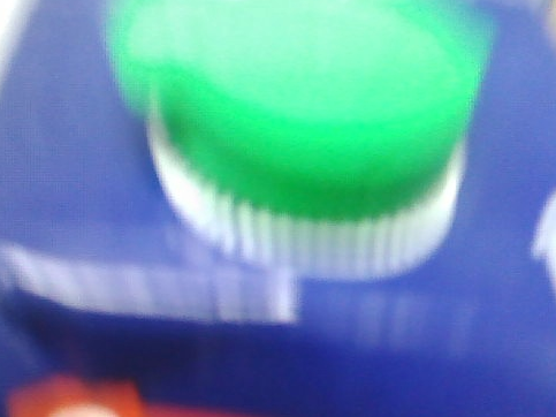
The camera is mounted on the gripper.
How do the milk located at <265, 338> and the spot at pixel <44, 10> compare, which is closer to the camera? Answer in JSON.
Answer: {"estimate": "milk located at <265, 338>"}
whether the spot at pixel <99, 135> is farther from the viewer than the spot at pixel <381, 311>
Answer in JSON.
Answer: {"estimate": true}
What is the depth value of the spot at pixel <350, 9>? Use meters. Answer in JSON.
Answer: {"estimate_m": 0.134}
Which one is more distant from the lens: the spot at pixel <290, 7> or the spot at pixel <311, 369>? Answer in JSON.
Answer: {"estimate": "spot at pixel <290, 7>"}
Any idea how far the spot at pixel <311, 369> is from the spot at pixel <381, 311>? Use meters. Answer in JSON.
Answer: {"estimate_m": 0.014}
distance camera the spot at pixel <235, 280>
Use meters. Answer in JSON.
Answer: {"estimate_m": 0.084}
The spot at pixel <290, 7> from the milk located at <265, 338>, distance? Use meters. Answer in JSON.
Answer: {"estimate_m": 0.088}
